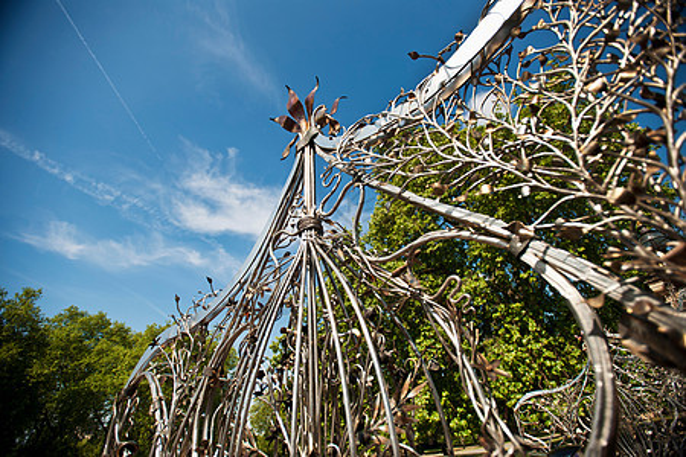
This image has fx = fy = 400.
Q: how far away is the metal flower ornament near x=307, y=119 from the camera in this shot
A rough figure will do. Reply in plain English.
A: About 1696 mm from the camera.
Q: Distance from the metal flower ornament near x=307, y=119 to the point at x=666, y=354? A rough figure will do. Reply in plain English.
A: 1403 mm
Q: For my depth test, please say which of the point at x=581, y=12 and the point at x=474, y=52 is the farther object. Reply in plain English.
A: I'd go with the point at x=474, y=52.
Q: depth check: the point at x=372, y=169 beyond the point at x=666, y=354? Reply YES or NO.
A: YES.
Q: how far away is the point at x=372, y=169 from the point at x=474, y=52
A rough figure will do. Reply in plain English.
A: Estimated: 476 mm.
